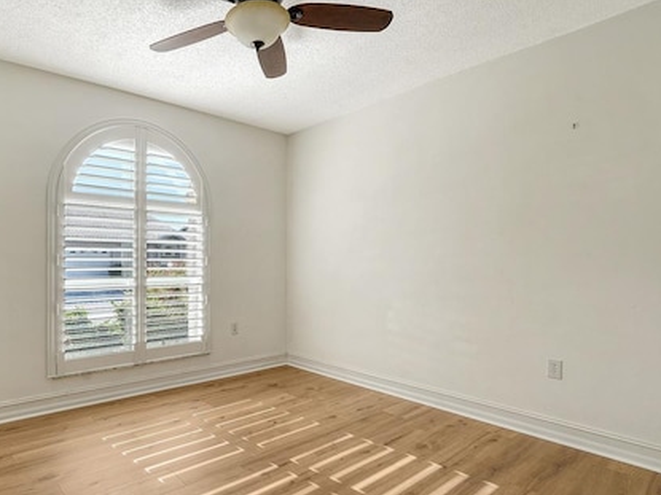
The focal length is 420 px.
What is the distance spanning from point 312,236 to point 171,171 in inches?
63.3

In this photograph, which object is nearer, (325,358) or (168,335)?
(168,335)

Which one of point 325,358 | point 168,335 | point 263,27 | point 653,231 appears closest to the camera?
point 263,27

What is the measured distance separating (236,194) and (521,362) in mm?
2805

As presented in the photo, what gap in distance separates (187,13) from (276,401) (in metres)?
2.81

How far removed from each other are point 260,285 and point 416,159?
6.40 ft

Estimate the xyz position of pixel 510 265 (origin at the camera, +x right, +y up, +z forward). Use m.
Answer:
(1.21, -0.13, 3.15)

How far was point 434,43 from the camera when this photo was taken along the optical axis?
2.92 metres

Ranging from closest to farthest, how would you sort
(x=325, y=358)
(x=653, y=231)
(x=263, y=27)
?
(x=263, y=27) < (x=653, y=231) < (x=325, y=358)

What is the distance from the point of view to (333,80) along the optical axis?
133 inches

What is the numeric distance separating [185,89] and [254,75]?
0.63m

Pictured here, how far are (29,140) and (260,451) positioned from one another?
2.71 m

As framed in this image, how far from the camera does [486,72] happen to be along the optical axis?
10.8ft

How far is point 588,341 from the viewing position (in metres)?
2.83

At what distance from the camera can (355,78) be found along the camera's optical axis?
11.1 feet

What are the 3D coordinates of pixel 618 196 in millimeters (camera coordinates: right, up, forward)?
(1635, 291, 2766)

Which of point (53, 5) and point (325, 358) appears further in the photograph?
point (325, 358)

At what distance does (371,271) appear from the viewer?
3943 millimetres

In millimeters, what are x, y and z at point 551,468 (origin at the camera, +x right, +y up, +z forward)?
(1192, -1231, 2521)

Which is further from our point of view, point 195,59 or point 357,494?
point 195,59

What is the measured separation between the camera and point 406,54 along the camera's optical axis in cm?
305

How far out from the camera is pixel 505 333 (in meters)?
3.15

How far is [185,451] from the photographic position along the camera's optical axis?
7.78 feet
